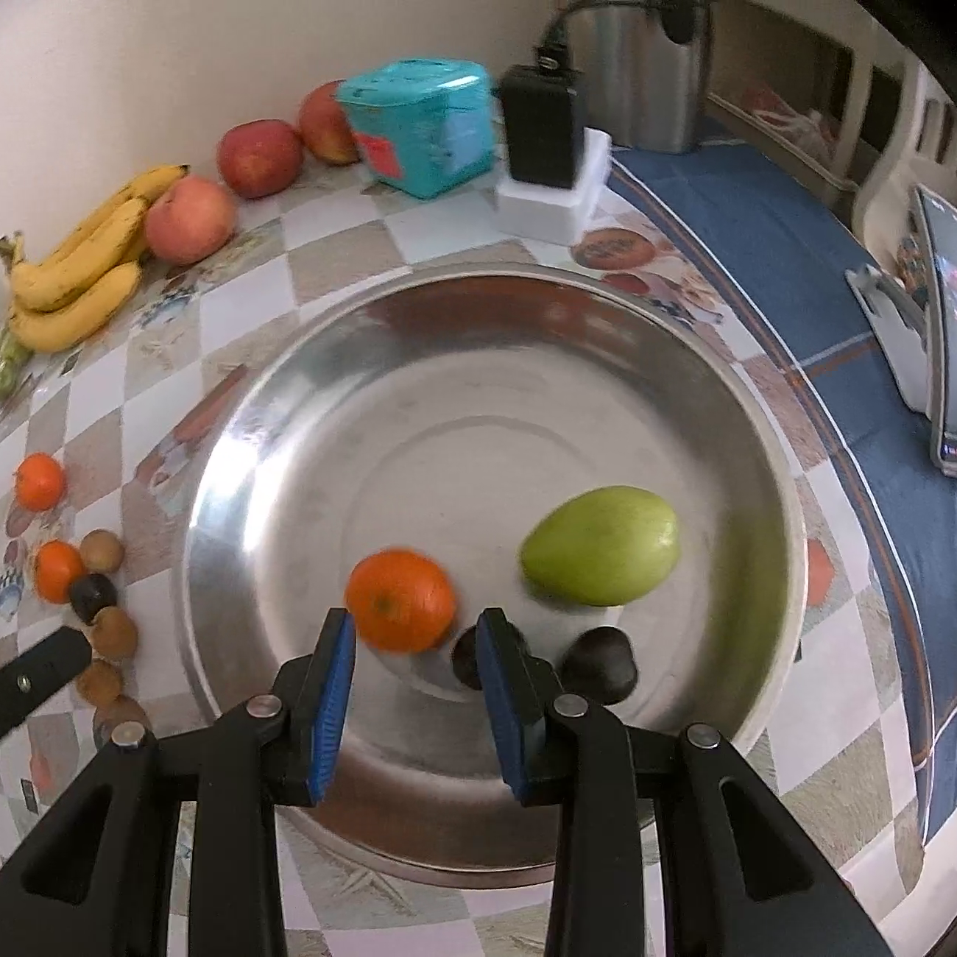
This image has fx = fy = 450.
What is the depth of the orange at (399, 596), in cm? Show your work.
Real size ≈ 3.6 cm
Opposite edges: (380, 551), (423, 651)
Apparent size = √((423 − 380)² + (651 − 551)²) = 109 px
Distance = focal length × real size ÷ apparent size = 450 × 3.6 ÷ 109 = 14.9 cm
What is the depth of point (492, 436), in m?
0.181
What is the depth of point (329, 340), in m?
0.182
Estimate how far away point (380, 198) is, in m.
0.254
